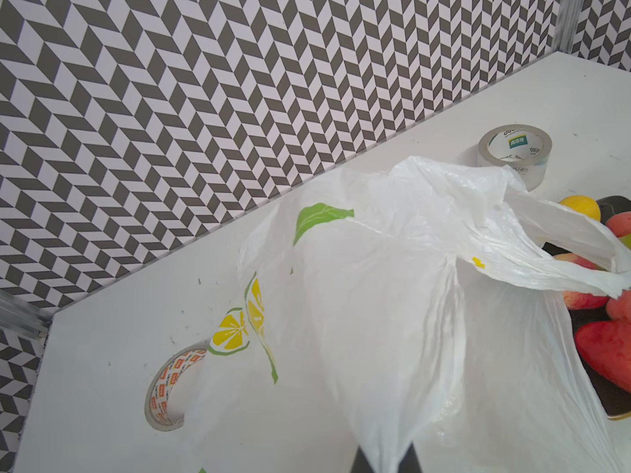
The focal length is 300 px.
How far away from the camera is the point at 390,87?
589 millimetres

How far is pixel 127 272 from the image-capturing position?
0.633 meters

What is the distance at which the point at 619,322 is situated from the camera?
0.743 feet

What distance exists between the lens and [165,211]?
0.595 meters

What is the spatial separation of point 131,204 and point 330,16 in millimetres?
439

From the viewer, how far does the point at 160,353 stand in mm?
462

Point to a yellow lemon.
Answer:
[581,205]

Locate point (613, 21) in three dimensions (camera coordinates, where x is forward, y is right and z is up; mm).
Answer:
(539, 630, 435)

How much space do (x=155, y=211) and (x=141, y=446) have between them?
1.136 ft

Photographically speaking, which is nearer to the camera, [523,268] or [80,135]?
[523,268]

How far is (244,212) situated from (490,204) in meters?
0.511

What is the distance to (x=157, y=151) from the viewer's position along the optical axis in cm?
54.0

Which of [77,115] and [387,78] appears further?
[387,78]

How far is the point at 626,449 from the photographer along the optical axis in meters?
0.198

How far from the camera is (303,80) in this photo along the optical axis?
0.539 meters

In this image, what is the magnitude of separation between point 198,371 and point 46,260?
345 mm

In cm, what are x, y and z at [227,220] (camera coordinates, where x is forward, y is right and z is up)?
(63.5, -16.3, 2.6)

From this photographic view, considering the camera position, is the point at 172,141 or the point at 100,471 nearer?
the point at 100,471
